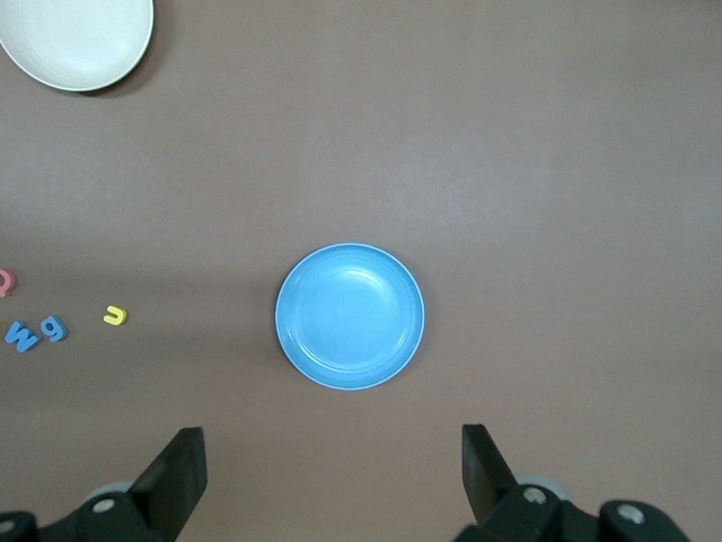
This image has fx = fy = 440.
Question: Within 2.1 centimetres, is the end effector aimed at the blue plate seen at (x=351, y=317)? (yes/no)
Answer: no

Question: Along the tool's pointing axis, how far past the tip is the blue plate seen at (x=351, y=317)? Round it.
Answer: 43 centimetres.

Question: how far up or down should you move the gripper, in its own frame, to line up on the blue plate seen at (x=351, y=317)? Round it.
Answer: Down: 5 centimetres.

